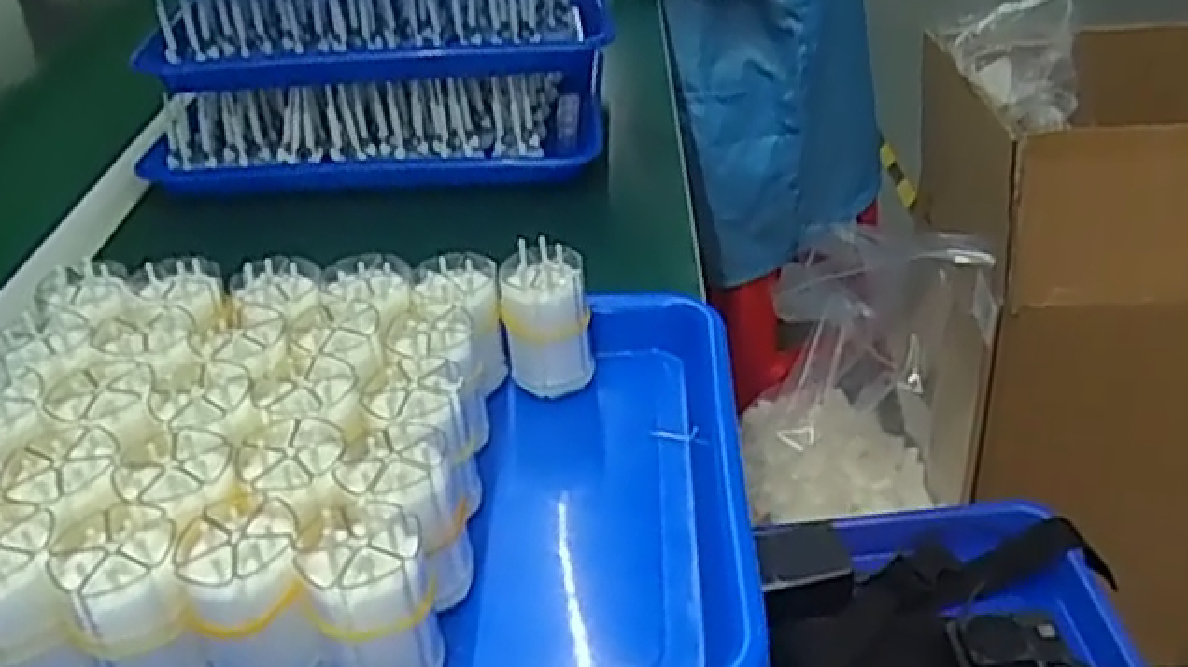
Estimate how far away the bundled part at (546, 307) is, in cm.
51.5
